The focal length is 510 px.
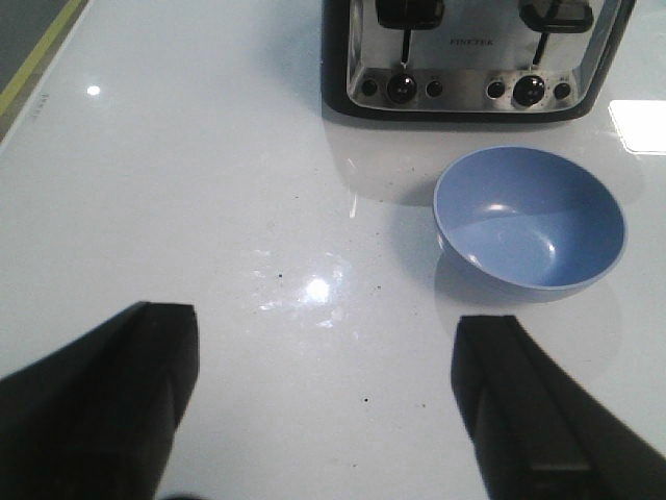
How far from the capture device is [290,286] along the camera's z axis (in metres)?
0.396

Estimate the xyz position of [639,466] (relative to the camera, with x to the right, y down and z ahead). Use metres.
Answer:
(0.041, 0.032, 0.068)

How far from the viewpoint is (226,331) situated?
0.373m

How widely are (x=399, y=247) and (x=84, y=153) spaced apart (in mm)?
313

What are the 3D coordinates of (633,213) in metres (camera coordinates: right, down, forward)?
(0.253, -0.012, 0.436)

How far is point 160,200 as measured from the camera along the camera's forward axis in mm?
453

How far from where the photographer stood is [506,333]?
101 millimetres

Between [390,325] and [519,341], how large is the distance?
0.921 feet

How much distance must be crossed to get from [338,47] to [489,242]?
0.210m

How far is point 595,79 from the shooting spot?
17.89 inches

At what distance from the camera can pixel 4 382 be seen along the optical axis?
0.257 feet

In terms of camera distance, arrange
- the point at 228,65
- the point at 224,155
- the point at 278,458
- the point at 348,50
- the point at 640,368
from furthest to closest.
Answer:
the point at 228,65, the point at 224,155, the point at 348,50, the point at 640,368, the point at 278,458

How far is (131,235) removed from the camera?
1.408ft

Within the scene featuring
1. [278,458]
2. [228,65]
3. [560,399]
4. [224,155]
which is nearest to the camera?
[560,399]

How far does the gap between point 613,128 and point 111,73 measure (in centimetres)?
52.7

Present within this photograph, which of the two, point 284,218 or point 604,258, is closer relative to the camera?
point 604,258

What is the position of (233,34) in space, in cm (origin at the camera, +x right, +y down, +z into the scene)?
(-12.0, -22.9, 61.4)

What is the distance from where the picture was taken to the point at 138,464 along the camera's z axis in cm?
7.4

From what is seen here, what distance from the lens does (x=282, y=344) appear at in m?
0.366

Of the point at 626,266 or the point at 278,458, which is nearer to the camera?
the point at 278,458

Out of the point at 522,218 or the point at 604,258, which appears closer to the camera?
the point at 604,258

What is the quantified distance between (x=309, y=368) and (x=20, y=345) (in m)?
0.209

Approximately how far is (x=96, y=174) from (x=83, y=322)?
0.155 metres
